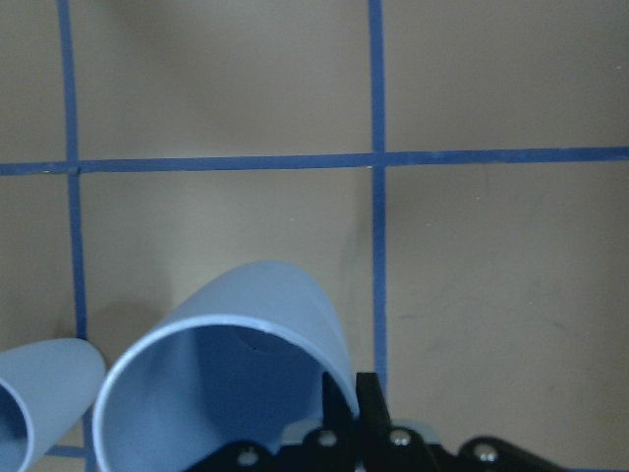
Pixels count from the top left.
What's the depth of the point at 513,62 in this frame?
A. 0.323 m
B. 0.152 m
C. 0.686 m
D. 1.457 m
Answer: A.
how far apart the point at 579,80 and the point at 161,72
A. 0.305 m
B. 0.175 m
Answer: A.
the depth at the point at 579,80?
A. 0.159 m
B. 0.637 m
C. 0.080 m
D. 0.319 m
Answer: D.
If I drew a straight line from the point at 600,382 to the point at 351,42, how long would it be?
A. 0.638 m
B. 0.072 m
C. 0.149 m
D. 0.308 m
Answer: D.
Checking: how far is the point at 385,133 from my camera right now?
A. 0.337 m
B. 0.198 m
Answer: A.
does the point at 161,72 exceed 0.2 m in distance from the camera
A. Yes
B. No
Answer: A.
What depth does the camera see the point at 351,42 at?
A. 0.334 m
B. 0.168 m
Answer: A.
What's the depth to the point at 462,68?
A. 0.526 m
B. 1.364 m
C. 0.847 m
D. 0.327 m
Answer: D.
